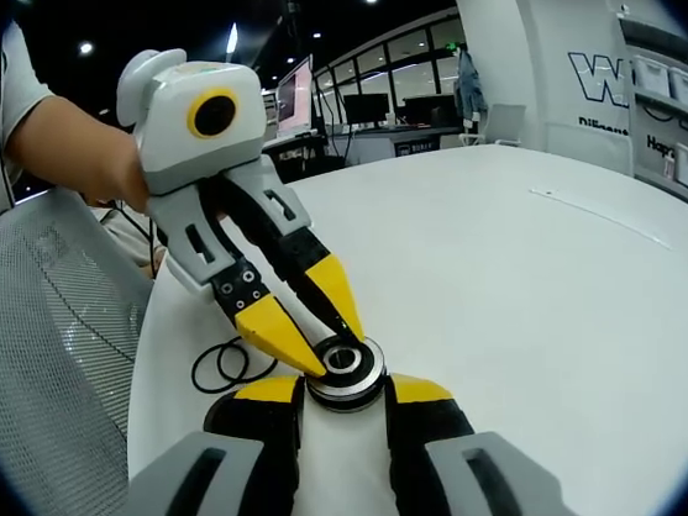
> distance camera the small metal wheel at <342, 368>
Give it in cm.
About 13 cm
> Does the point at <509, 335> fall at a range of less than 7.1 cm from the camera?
No
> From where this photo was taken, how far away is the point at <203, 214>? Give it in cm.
About 13 cm
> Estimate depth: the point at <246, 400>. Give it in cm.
About 8 cm
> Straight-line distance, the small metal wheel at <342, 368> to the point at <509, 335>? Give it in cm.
About 11 cm
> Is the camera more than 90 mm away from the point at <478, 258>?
Yes
